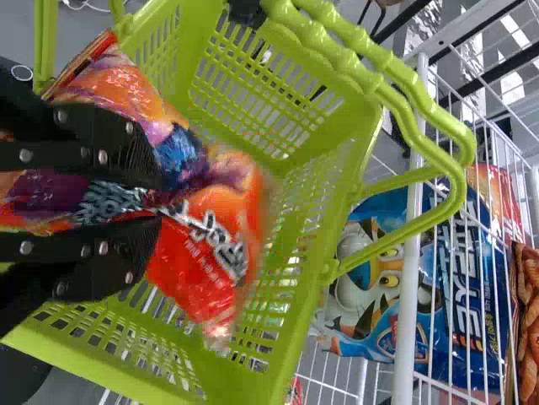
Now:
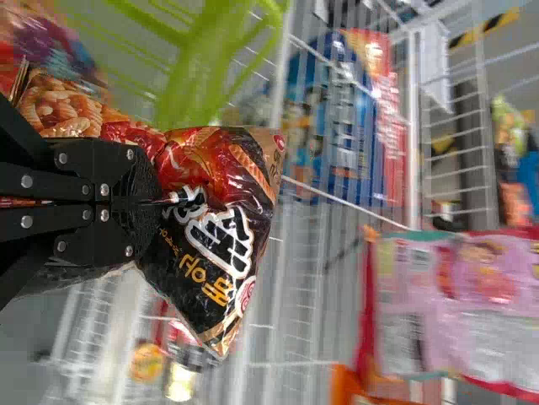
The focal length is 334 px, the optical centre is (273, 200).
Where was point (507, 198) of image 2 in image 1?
out of view
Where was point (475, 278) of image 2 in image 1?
out of view
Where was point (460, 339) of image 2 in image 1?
out of view
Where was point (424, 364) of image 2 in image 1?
out of view
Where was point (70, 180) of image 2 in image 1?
on the gripper
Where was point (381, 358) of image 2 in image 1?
out of view
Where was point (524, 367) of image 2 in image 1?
out of view
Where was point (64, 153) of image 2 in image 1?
on the gripper
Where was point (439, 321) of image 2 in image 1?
out of view
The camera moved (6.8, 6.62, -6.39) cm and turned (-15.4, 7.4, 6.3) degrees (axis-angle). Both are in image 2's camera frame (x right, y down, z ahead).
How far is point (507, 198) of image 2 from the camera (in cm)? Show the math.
Same point in image 1: out of view, so can't triangulate
Depth ≈ 115.9 cm
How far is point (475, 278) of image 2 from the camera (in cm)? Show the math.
Same point in image 1: out of view, so can't triangulate
Depth ≈ 29.4 cm
